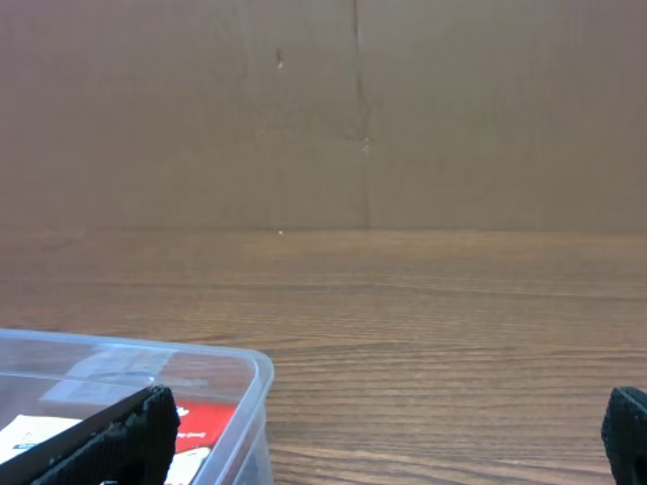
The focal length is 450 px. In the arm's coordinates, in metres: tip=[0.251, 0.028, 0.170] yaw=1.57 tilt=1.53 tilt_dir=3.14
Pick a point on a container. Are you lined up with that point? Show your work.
Container: at (29, 373)
Spot straight below the gripper: below the picture
Offset right in the picture ≈ -0.238 m
Offset up in the picture ≈ 0.153 m
Picture right, in the arm's axes = (cos(yaw), sin(yaw)) = (cos(1.57), sin(1.57)) = (0.001, 1.000)
Picture up, in the arm's axes = (-sin(yaw), cos(yaw)) = (-1.000, 0.001)
Move = offset right × picture right + offset up × picture up = -0.238 × (0.001, 1.000) + 0.153 × (-1.000, 0.001) = (-0.153, -0.238) m
Target = tip + move = (0.251, 0.028) + (-0.153, -0.238) = (0.098, -0.210) m
Distance to move = √((-0.153)² + (-0.238)²) = 0.283 m
Lined up (within 0.02 m)? 0.283 ≥ 0.02, so no
